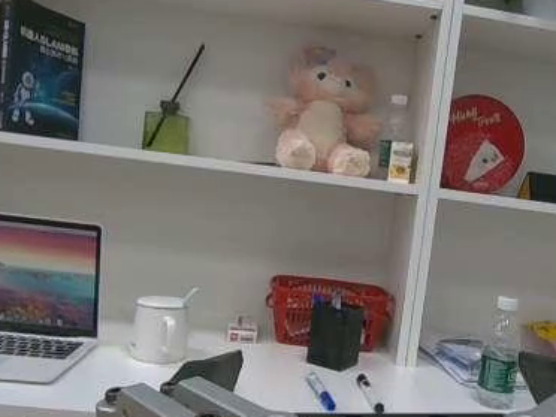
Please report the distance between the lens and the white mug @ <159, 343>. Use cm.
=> 91.2 cm
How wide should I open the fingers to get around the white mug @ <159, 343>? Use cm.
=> 8.0 cm
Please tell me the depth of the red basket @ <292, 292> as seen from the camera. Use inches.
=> 43.6 in
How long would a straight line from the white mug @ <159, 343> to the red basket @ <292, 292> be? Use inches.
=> 11.0 in
